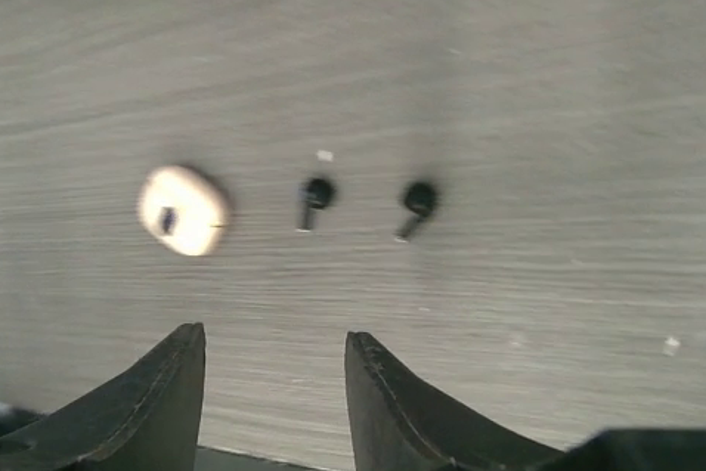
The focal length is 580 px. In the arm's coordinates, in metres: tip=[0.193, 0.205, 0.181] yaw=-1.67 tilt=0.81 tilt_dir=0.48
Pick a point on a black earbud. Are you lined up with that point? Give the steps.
Black earbud: at (420, 198)
Where the gripper would land if lowered vertically: (443, 251)
Gap right in the image: about -0.011 m
Gap up in the image: about 0.027 m
Image right, in the arm's axes = (cos(yaw), sin(yaw)) = (cos(-1.67), sin(-1.67)) = (-0.099, -0.995)
Image up, in the arm's axes = (-sin(yaw), cos(yaw)) = (0.995, -0.099)
Move = gap right * image right + gap up * image up = -0.011 * (-0.099, -0.995) + 0.027 * (0.995, -0.099) = (0.028, 0.008) m
Goal = tip + move = (0.193, 0.205) + (0.028, 0.008) = (0.221, 0.213) m
Length of the move = sqrt(0.028^2 + 0.008^2) = 0.029 m
Lined up (within 0.02 m)? 0.029 >= 0.02, so no
